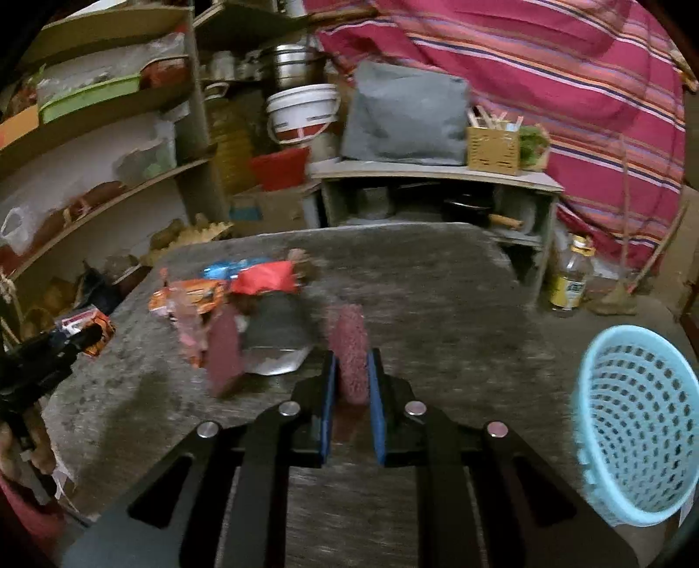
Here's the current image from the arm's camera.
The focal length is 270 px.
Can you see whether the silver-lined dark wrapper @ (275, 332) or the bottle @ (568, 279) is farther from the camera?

The bottle

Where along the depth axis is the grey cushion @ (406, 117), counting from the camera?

0.691 meters

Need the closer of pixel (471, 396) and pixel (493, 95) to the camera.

Pixel (471, 396)

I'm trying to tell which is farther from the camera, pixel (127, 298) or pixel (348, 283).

Pixel (127, 298)

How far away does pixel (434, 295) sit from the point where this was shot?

0.316 meters

